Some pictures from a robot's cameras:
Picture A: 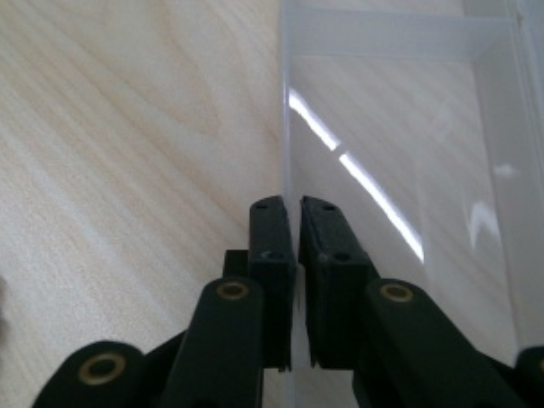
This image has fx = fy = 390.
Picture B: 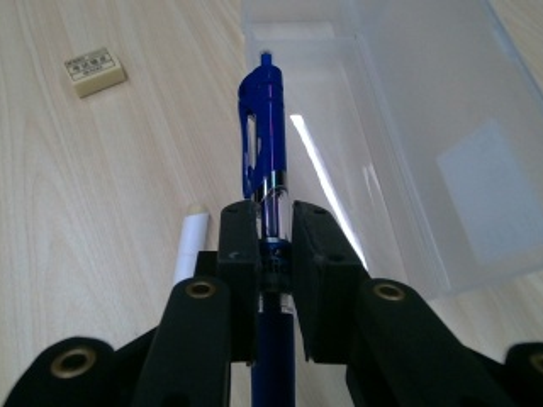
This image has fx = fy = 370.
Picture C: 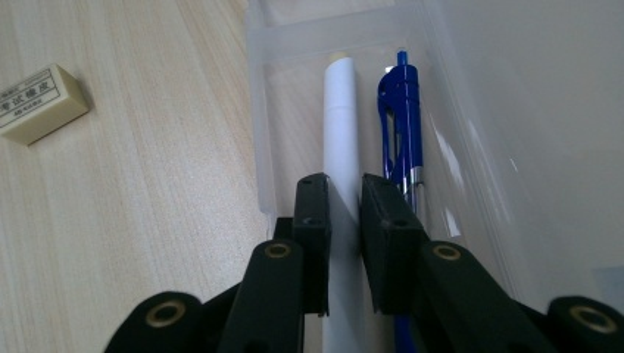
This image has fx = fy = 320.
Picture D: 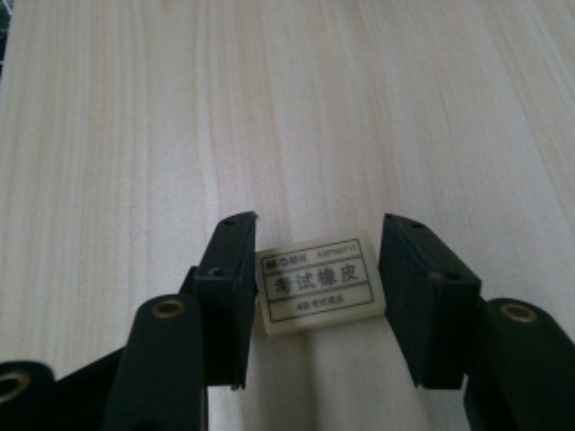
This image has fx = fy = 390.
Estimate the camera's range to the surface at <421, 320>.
approximately 7.1 centimeters
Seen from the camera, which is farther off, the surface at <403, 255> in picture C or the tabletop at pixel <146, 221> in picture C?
the tabletop at pixel <146, 221> in picture C
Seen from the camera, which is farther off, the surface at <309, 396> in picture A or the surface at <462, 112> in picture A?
the surface at <462, 112> in picture A
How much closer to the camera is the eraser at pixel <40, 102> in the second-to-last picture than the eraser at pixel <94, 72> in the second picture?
8.2 centimeters
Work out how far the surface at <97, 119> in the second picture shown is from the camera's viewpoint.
approximately 21.8 centimeters
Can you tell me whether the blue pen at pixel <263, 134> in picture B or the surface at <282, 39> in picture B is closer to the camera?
the blue pen at pixel <263, 134> in picture B
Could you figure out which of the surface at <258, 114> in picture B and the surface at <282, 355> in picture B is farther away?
the surface at <258, 114> in picture B
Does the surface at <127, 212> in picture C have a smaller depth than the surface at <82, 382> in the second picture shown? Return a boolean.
false
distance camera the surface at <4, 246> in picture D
approximately 12.9 centimeters
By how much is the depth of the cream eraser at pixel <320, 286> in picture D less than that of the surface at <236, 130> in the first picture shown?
3.7 centimeters
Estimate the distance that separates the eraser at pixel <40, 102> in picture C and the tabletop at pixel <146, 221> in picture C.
approximately 7.0 centimeters
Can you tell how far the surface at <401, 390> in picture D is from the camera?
approximately 10.6 centimeters
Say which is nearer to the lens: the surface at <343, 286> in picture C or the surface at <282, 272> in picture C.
the surface at <282, 272> in picture C
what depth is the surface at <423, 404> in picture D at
approximately 10.5 centimeters
